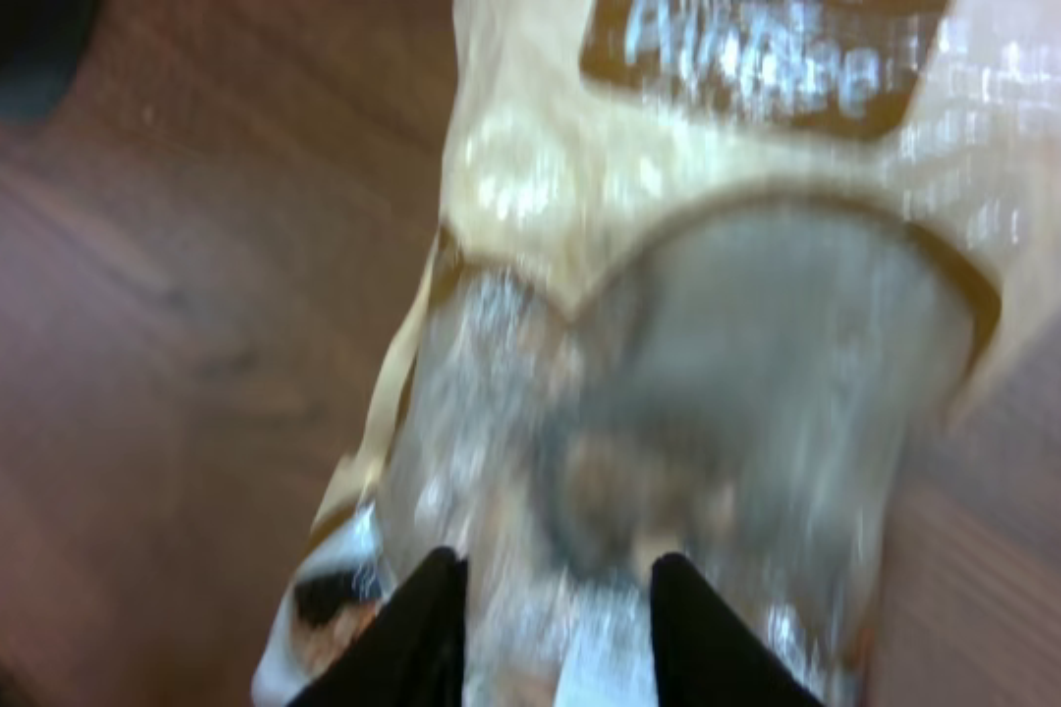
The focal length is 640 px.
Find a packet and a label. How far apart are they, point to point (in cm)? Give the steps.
Packet: pixel (786, 197), depth ~ 13.3 cm
Label: pixel (800, 65), depth ~ 12.9 cm
Gap in the image plane ~ 2.6 cm
Depth gap = 13.3 - 12.9 = 0.4 cm
Distance = sqrt(gap in the image plane**2 + depth gap**2) = sqrt(2.6**2 + 0.4**2) = 2.6 cm
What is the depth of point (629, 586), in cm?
13.5
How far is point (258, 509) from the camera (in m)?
0.21
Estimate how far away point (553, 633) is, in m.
0.14
